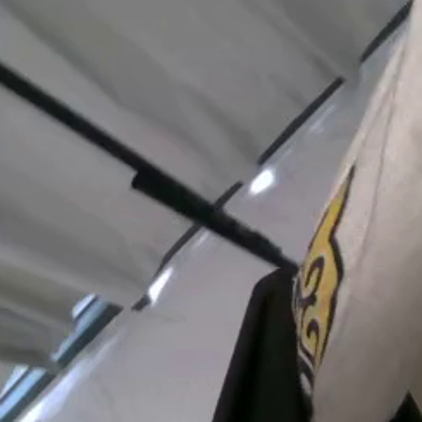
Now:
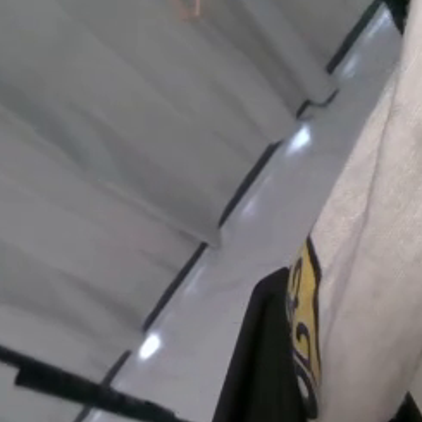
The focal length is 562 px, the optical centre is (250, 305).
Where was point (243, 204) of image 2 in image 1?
[392, 41]
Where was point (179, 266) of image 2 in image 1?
[309, 100]
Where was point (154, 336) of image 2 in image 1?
[268, 172]
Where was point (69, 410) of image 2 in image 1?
[178, 226]
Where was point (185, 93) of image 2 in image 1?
out of view
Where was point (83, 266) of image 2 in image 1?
[209, 83]
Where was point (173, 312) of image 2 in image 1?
[292, 149]
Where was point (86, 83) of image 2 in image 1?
out of view
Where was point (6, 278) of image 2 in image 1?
[131, 82]
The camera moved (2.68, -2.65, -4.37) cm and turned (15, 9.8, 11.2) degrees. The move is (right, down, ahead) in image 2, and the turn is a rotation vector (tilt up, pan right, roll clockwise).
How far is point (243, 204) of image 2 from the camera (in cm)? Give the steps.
Same point in image 1: (392, 41)
Lens distortion: small
Corrected for the turn = (392, 41) rotated by (-15, -9.8, -11.2) degrees = (251, 196)
Parallax in x = 251 − 243 = 8 px, too small to triangulate
Estimated depth ≈ 172.8 cm
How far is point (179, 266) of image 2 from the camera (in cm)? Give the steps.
Same point in image 1: (309, 100)
Lens distortion: small
Corrected for the turn = (309, 100) rotated by (-15, -9.8, -11.2) degrees = (187, 257)
Parallax in y = 257 − 266 = -9 px, too small to triangulate
Estimated depth ≈ 173.7 cm
